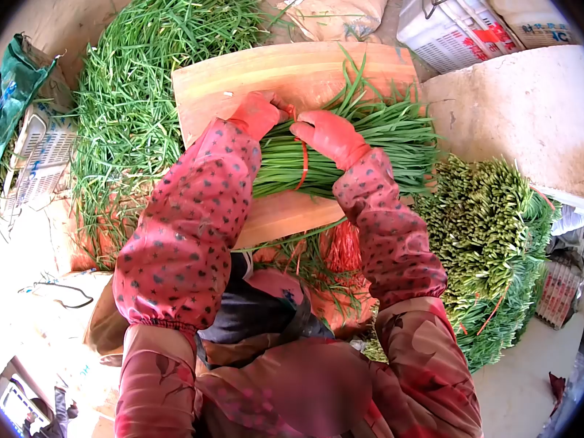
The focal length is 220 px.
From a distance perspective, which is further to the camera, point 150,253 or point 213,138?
point 213,138

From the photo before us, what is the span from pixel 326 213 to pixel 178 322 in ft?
1.169

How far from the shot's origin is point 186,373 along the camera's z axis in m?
0.151

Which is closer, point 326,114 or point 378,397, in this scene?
point 378,397

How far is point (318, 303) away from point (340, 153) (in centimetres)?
67.8

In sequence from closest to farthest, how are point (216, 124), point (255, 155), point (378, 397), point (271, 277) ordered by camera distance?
point (378, 397), point (216, 124), point (255, 155), point (271, 277)

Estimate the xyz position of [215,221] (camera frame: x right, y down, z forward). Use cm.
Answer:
(-8.3, 0.3, 23.6)

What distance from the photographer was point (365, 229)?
0.312 meters

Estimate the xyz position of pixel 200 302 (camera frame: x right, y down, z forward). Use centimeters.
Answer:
(-8.6, 7.8, 18.9)

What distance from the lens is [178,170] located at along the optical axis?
238 mm

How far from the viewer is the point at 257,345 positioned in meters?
0.331

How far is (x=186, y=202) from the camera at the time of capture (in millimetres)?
220

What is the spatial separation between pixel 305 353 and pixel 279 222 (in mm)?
253

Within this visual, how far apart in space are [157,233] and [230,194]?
0.098 metres

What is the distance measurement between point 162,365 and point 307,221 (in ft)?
1.207

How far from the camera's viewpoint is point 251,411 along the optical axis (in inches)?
6.81

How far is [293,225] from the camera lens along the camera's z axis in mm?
445

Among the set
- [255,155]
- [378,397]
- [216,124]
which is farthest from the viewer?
[255,155]

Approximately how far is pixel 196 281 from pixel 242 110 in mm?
231

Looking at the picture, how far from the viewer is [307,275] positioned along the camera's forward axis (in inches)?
30.34

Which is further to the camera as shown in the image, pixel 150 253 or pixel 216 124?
pixel 216 124

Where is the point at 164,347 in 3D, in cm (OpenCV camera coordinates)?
(-11.1, 11.4, 15.0)

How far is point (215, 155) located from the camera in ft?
0.803
